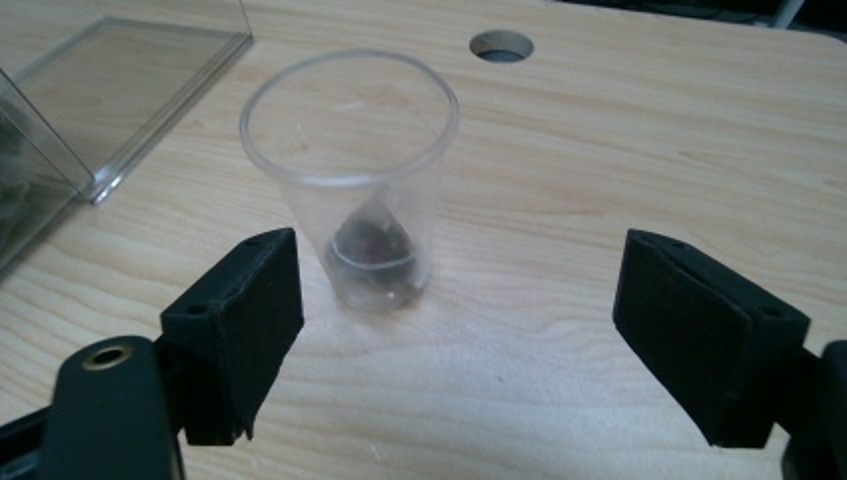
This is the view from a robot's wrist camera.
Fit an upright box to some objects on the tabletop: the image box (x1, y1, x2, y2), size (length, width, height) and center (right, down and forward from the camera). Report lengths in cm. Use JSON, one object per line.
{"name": "clear plastic cup", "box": [240, 50, 459, 310], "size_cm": [6.7, 6.7, 9.3], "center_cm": [-2.3, -1.4, 18.0]}

